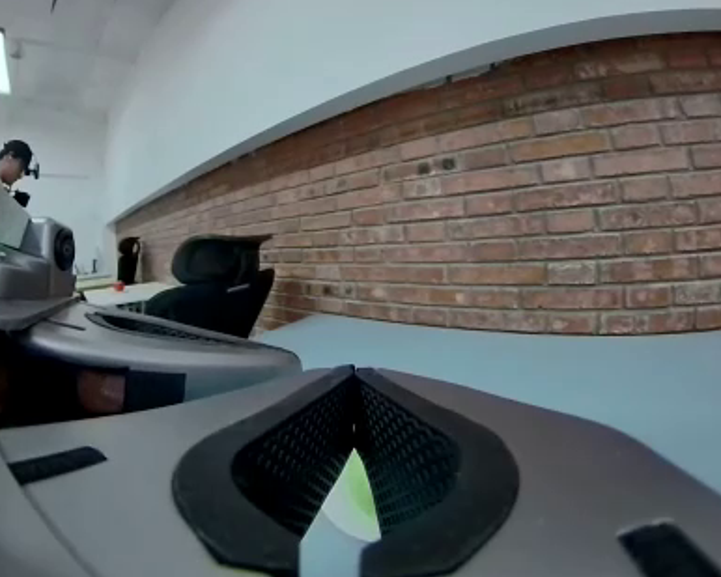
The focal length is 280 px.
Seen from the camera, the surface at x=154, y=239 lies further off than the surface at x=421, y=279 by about 1266 millimetres.
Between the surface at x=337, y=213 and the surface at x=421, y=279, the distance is 346 millimetres.
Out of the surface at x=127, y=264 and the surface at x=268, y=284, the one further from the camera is the surface at x=127, y=264.
